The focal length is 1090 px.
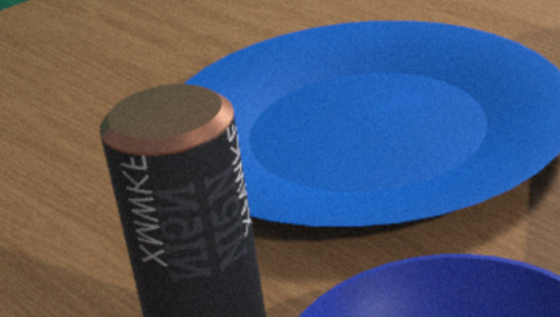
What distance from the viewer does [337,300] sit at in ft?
1.61

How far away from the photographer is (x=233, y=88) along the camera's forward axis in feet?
2.38

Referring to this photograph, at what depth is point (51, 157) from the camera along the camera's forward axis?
0.70 metres

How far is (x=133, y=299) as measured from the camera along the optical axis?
0.56 meters

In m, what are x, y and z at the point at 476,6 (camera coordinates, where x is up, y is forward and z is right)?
(0.116, 0.827, 0.149)

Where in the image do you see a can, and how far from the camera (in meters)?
(190, 236), 0.444 meters

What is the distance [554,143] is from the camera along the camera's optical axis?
2.005 ft

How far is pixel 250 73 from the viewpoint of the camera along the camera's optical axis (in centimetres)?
74.1

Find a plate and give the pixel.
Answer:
(388, 120)

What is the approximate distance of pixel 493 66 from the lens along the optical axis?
713 mm

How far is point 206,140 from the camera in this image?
429mm
